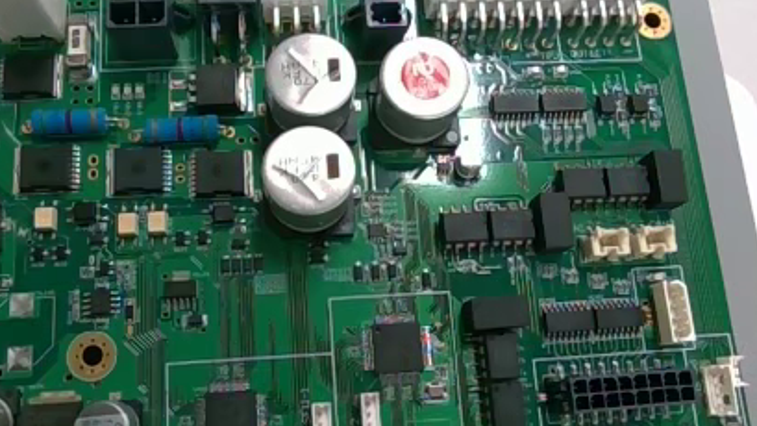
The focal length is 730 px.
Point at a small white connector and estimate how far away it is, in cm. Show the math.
Pixel: (672, 302)
Endpoints: (667, 281), (678, 343)
Span in the image = √((678 − 667)² + (343 − 281)²) = 63 px
Physical span ≈ 1.3 cm
Distance = focal length × physical span / span in the image = 730 × 1.3 / 63 = 15.1 cm
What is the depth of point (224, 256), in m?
0.147
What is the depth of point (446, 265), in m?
0.150
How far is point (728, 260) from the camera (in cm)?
15.5
